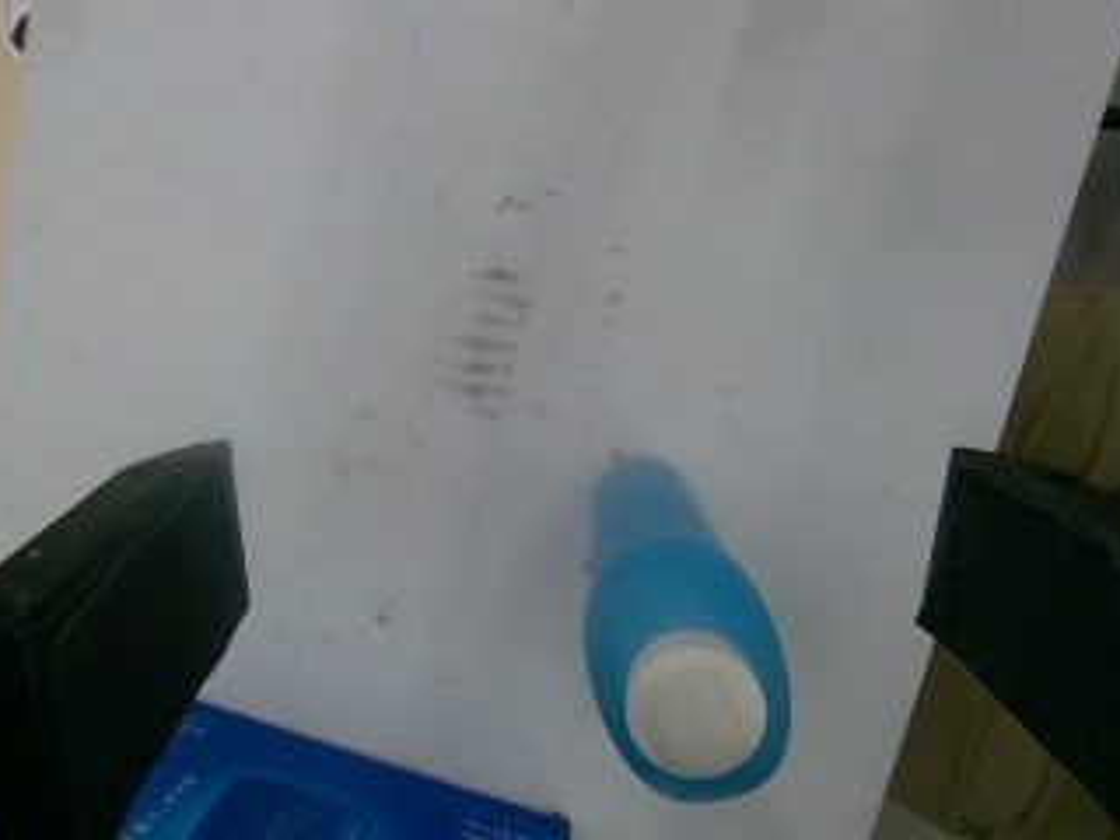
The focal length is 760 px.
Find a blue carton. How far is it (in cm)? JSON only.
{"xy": [250, 778], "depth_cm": 35.1}
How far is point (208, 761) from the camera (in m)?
0.355
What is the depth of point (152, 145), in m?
0.380
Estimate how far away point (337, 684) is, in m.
0.391
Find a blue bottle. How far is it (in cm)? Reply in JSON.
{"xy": [687, 670], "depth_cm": 17.4}
